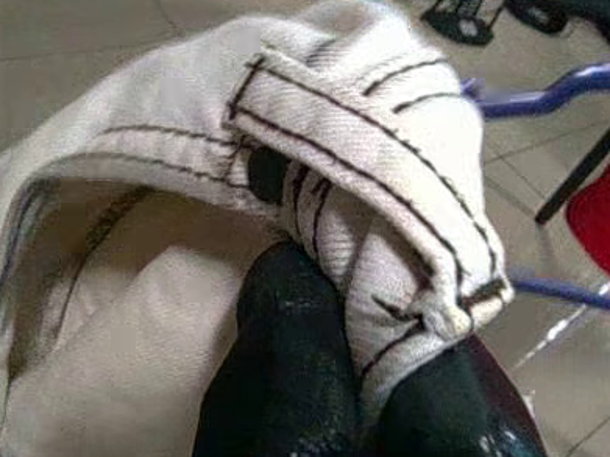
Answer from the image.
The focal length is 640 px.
<question>How far does the spot at pixel (362,223) lie from the point of view of this shot? No need to be exact. Use a full sentence.</question>
<answer>Relative to the camera, the spot at pixel (362,223) sits at a depth of 68 millimetres.</answer>
<question>How far does the spot at pixel (464,106) lie from the point of view of this shot? No need to be exact. Use a full sentence.</question>
<answer>Relative to the camera, the spot at pixel (464,106) sits at a depth of 82 millimetres.</answer>
<question>How far does the spot at pixel (275,384) lie from the point of view of this shot? No need to be exact. Use a full sentence.</question>
<answer>Relative to the camera, the spot at pixel (275,384) sits at a depth of 60 millimetres.</answer>
<question>How far does the spot at pixel (464,145) lie from the point of view of this shot? No need to be exact. Use a full sentence.</question>
<answer>Relative to the camera, the spot at pixel (464,145) sits at a depth of 77 millimetres.</answer>
<question>How far does the spot at pixel (407,403) lie from the point of view of this shot? No need to be exact. Use a full sentence.</question>
<answer>Relative to the camera, the spot at pixel (407,403) sits at a depth of 62 millimetres.</answer>
<question>How far does the spot at pixel (344,225) lie from the point of view of this shot? No need to be exact. Use a full sentence.</question>
<answer>Relative to the camera, the spot at pixel (344,225) sits at a depth of 69 millimetres.</answer>
<question>Judging from the image, how far is the spot at pixel (362,223) from the spot at pixel (407,403)? No need to be exact. Use a full sentence.</question>
<answer>A string stretched from the spot at pixel (362,223) to the spot at pixel (407,403) would measure 19 millimetres.</answer>
<question>how far away is the spot at pixel (454,237) from the camera in this shot
No need to be exact. Use a full sentence.</question>
<answer>From where the picture was taken, the spot at pixel (454,237) is about 65 millimetres away.</answer>
